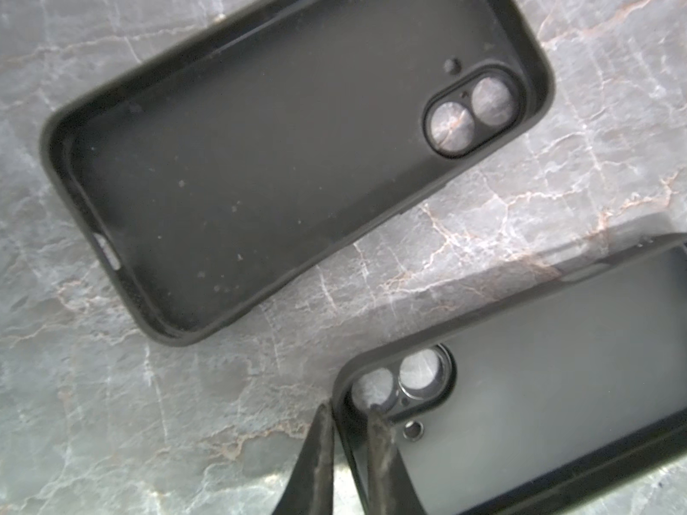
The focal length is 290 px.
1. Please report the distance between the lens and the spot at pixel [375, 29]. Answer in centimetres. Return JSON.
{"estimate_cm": 9.8}
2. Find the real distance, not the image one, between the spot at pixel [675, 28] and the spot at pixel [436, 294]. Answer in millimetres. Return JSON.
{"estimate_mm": 138}
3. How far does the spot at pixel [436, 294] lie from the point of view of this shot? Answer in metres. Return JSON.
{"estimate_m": 0.104}
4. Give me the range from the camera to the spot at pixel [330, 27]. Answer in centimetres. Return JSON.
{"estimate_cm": 9.6}
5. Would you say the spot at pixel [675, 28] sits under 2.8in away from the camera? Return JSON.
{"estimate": false}
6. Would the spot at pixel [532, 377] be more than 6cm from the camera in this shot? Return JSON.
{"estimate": true}
